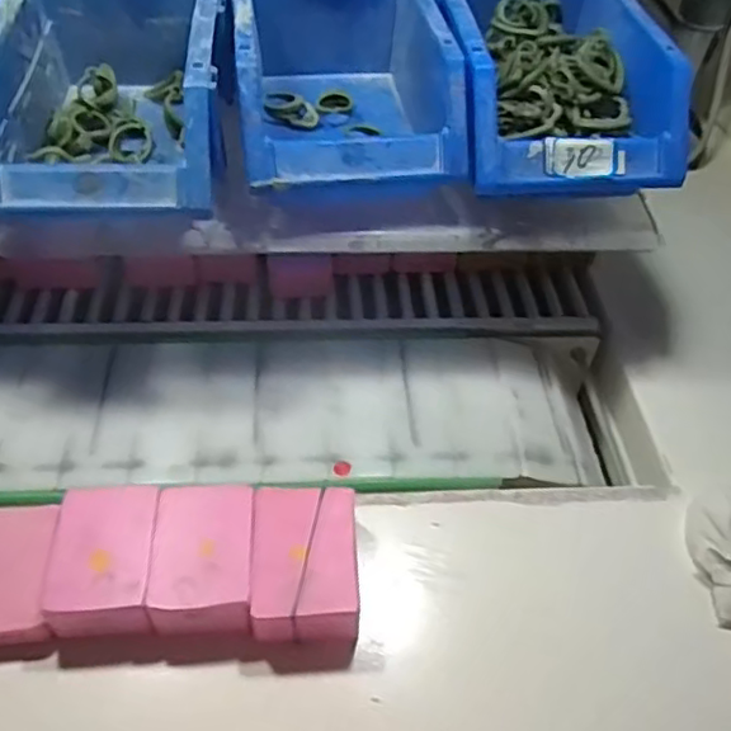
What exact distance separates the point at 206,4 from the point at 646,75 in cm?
25.9

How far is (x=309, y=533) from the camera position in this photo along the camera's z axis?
1.234 ft

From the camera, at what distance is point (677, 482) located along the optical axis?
0.45m

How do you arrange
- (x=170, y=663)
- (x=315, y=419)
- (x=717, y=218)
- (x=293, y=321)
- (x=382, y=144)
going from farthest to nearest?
(x=717, y=218), (x=293, y=321), (x=315, y=419), (x=382, y=144), (x=170, y=663)

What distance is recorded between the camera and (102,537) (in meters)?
0.37

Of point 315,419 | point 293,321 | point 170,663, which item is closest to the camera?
point 170,663

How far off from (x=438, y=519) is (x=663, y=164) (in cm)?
24.0

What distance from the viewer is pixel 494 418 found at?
461mm

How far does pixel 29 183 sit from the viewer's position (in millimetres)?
369

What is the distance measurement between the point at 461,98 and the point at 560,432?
0.699ft

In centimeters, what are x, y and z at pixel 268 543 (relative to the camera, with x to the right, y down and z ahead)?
(-4.9, 9.0, 37.1)

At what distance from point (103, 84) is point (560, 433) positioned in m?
0.36

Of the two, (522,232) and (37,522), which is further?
(522,232)

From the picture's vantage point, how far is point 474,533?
0.42 m

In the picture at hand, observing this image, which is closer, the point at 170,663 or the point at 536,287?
the point at 170,663

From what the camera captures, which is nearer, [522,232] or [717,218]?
[522,232]

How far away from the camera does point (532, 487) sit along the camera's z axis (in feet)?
1.45

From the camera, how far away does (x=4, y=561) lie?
0.37m

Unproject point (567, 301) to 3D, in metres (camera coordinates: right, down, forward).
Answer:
(0.151, -0.048, 0.549)

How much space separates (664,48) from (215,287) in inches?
12.89

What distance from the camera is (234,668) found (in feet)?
1.19

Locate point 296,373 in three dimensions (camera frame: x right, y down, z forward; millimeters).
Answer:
(-45, 5, 476)

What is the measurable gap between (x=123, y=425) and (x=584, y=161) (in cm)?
31.0
